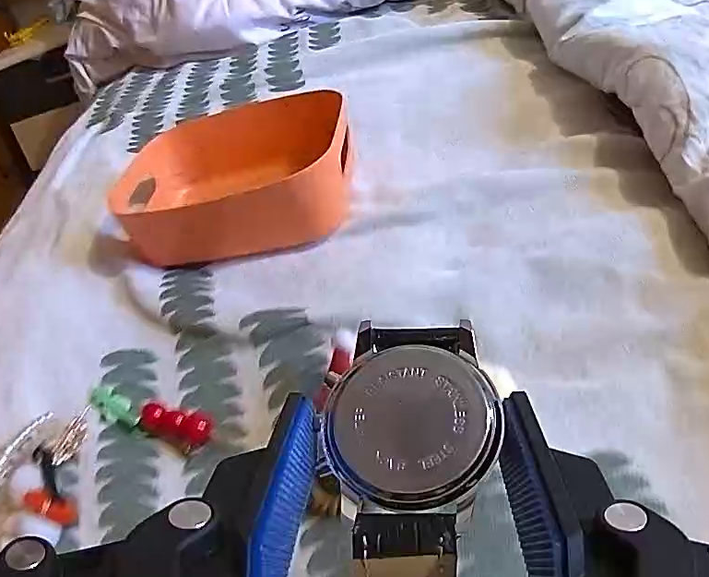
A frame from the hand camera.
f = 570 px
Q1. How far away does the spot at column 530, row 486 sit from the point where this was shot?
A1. Somewhere near 89 millimeters.

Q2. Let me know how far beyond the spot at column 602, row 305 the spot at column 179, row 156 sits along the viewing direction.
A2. Roughly 186 millimeters farther from the camera.

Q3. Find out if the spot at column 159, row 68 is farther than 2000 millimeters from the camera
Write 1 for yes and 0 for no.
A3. 0

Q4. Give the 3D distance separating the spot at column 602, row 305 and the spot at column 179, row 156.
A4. Estimated: 400 millimeters.

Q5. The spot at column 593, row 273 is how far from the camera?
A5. 353 millimeters or so.

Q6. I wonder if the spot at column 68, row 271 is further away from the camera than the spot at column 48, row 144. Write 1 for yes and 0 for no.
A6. 0

